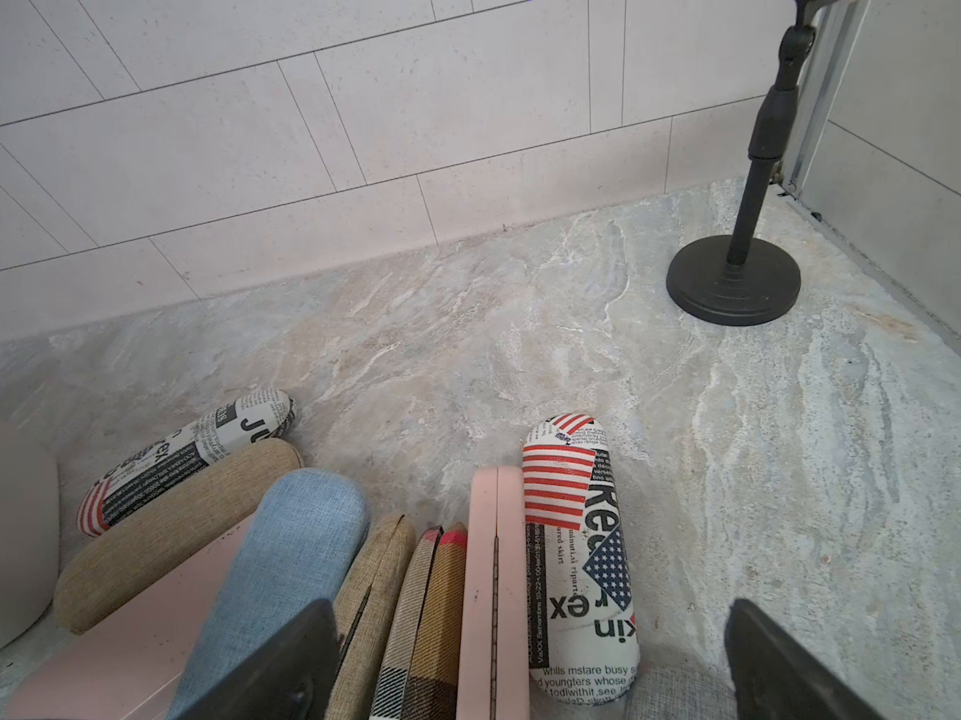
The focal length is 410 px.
<question>In gripper-forward terms, how far away is the flag case at column 566, row 533 from the tips? Measure in centimeters.</question>
<answer>11.4cm.</answer>
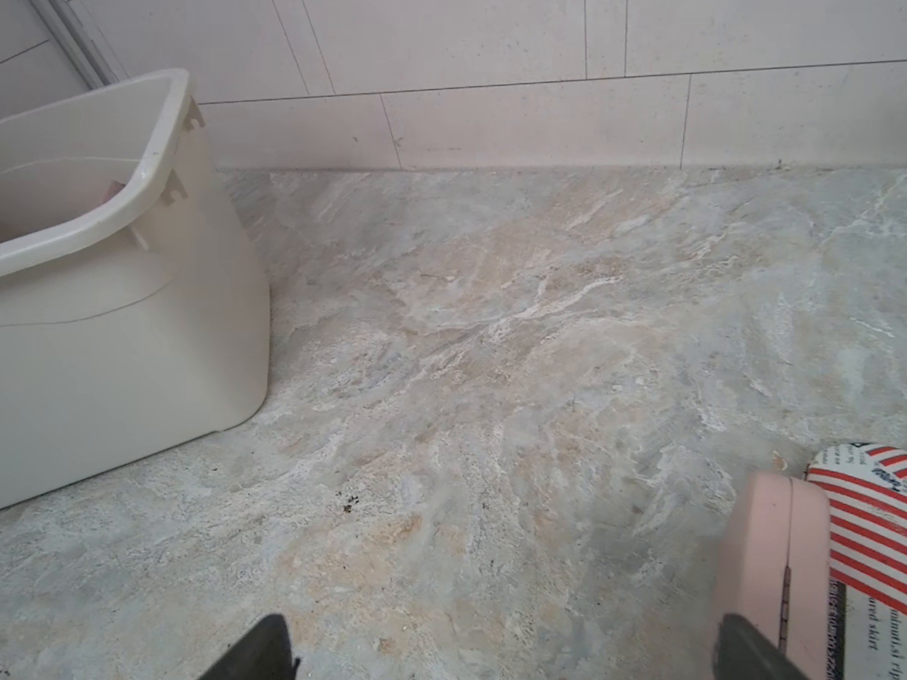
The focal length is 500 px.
<question>In gripper-forward terms, how far away is the flag-print case at column 897, row 573 from the tips? Measure in centimeters.</question>
<answer>9.1cm.</answer>
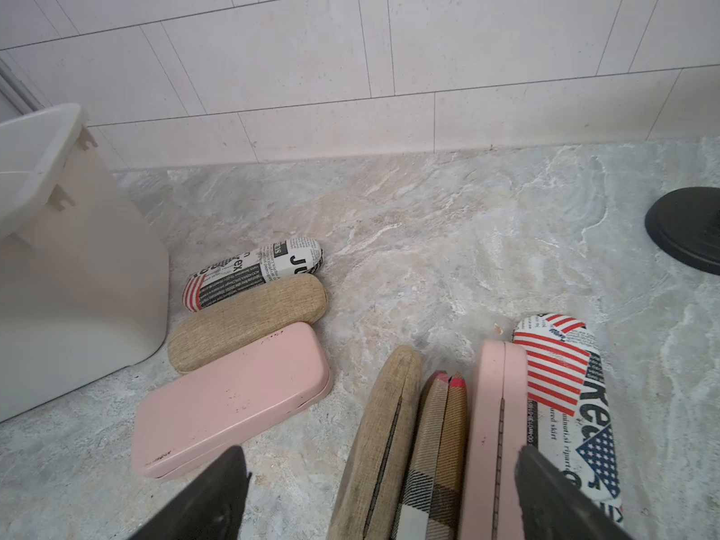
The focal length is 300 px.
<question>In gripper-forward terms, how far away is the pink hinged case at column 496, row 420 from the tips? Measure in centimeters.</question>
<answer>6.6cm.</answer>
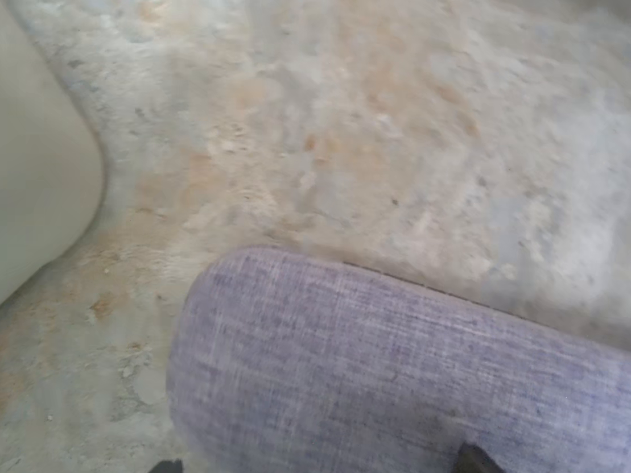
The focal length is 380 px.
<question>In gripper-forward terms, how far away is the lilac case at column 467, row 372 from the tips? Measure in centimeters.</question>
<answer>1.3cm.</answer>
